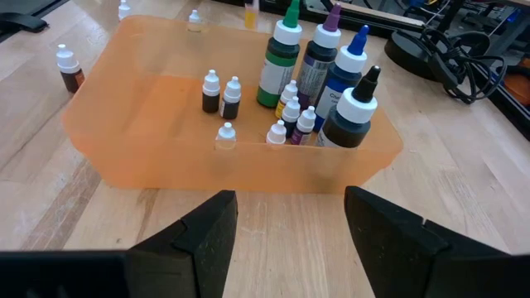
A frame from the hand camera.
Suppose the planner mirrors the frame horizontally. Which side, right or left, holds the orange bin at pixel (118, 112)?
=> Right.
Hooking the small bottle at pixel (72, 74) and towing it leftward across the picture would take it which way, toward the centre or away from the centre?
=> Away from the centre.
